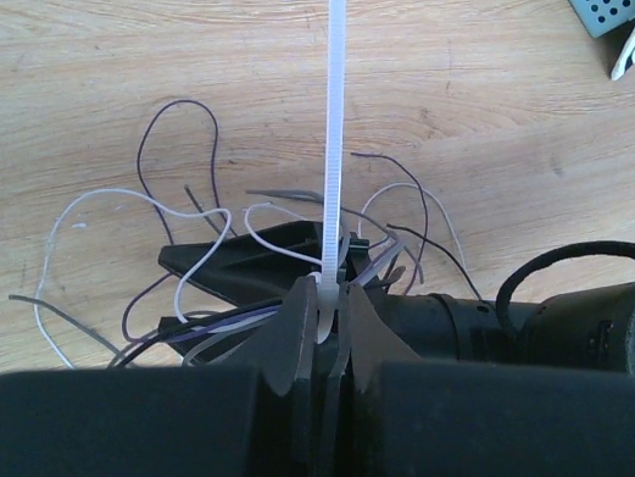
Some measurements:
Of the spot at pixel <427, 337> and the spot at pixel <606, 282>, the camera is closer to the spot at pixel <427, 337>.
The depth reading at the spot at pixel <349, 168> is 15.9 in.
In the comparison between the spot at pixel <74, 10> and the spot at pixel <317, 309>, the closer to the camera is the spot at pixel <317, 309>.
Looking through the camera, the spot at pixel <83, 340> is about 12.3 in away.
